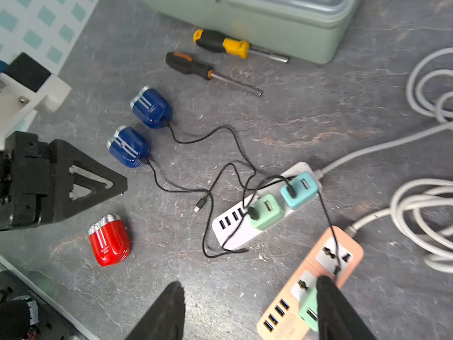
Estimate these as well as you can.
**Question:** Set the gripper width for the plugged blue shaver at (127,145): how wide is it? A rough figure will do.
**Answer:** Approx. 7 cm.

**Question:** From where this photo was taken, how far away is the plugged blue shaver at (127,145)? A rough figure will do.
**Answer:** Approx. 40 cm.

